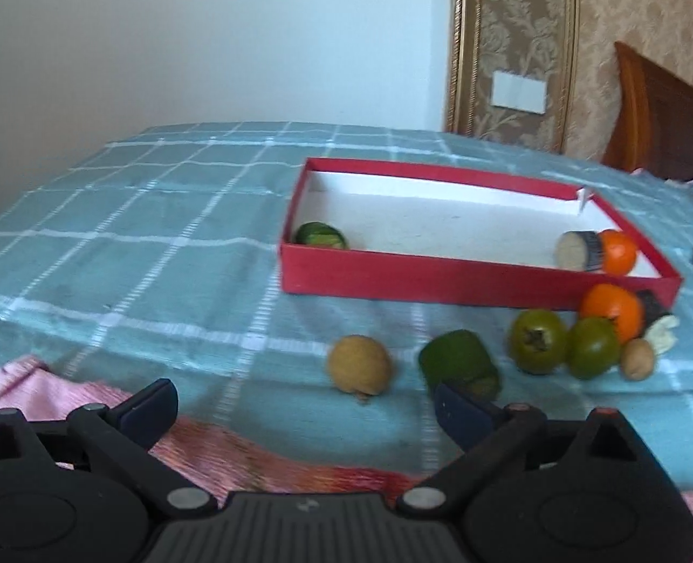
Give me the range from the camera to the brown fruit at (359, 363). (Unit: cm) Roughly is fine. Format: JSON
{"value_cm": 17}
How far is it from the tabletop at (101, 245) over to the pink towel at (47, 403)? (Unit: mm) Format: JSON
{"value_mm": 182}
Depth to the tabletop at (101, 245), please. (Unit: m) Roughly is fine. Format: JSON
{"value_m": 0.28}
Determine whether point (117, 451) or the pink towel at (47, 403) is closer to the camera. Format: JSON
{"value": "point (117, 451)"}
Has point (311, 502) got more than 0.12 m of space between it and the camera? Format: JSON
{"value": false}
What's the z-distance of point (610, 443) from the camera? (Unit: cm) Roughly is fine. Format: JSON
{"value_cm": 8}
